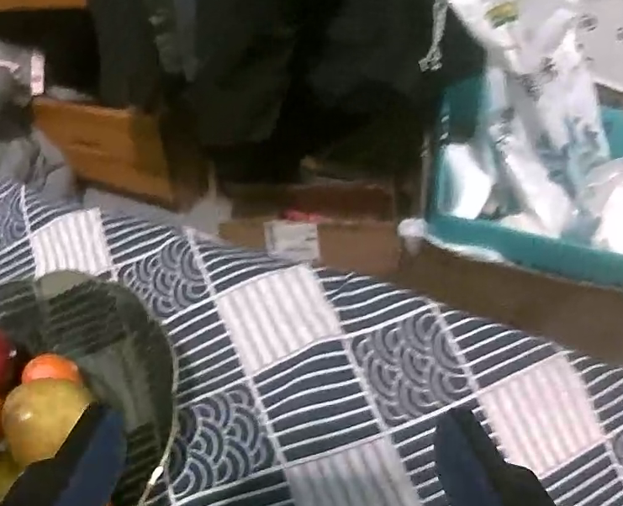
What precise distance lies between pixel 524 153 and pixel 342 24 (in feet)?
0.865

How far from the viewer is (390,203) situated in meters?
0.781

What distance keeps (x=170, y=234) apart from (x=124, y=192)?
62.4 cm

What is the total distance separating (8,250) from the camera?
441 millimetres

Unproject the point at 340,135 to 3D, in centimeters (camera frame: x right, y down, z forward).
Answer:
(4.3, -16.9, 73.6)

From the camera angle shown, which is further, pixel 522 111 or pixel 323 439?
pixel 522 111

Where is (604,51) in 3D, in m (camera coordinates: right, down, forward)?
(0.410, -0.283, 0.600)

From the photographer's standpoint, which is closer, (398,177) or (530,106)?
(530,106)

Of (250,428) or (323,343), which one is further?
(323,343)

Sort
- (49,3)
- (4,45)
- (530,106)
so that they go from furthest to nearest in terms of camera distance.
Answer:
(4,45), (49,3), (530,106)

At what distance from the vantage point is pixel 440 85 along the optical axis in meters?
0.604

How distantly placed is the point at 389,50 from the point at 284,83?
0.132 meters

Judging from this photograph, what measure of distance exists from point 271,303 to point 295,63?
35.0 cm

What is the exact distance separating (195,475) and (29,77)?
2.989 ft

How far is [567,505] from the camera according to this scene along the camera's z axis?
0.295 metres

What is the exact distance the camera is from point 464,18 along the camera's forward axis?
1.451ft

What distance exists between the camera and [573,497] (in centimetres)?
29.8

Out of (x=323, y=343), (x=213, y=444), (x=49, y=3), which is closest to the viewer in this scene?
(x=213, y=444)

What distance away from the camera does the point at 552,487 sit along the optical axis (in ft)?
0.997

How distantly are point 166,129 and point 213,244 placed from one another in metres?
0.498

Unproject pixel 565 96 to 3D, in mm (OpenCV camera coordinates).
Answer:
(307, -191, 553)

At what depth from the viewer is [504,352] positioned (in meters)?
0.352

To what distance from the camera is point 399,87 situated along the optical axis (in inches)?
23.31
